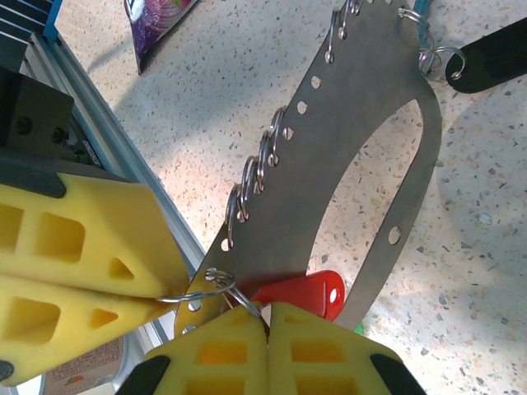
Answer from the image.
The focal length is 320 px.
Sliding the red key located at (317, 292) over to the purple snack packet located at (152, 16) would move it in the image in this vertical direction: up.
Horizontal move in the image needed to bring the red key located at (317, 292) to the purple snack packet located at (152, 16): left.
the depth move for the red key located at (317, 292) to reach the purple snack packet located at (152, 16), relative to the camera, is farther
